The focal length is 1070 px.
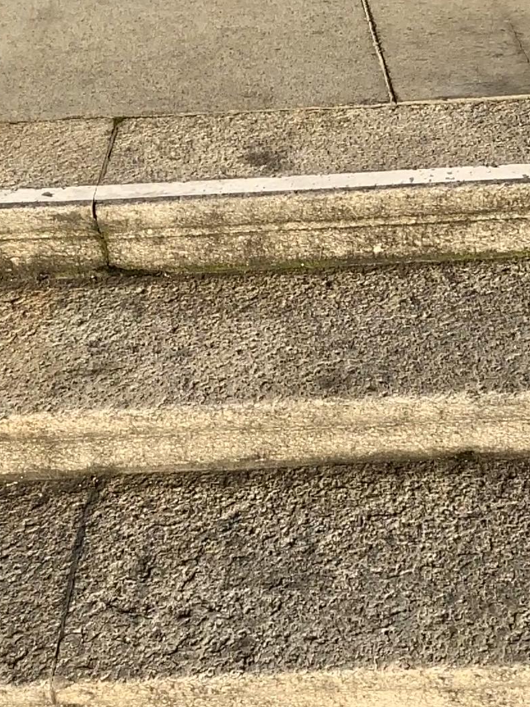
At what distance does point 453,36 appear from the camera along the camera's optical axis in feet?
6.94

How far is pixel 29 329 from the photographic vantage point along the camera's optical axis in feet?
5.04

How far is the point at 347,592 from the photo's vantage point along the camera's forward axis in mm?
1271

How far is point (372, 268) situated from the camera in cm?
162

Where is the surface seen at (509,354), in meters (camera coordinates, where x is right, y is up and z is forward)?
(0.32, 0.00, 1.42)

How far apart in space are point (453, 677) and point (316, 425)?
0.36 m

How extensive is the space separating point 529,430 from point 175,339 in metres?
0.49

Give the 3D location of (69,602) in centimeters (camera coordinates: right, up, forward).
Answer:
(-23, -29, 128)

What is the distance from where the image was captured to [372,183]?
5.07 feet

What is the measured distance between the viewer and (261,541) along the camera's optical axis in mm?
1350

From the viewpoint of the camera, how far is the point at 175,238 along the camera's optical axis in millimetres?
1591

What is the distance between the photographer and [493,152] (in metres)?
1.63

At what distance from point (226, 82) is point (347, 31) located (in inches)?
14.3

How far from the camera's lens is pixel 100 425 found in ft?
4.58

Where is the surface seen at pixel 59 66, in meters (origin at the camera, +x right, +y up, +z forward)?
(-0.40, 0.56, 2.09)

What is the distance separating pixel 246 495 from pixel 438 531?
0.25 metres
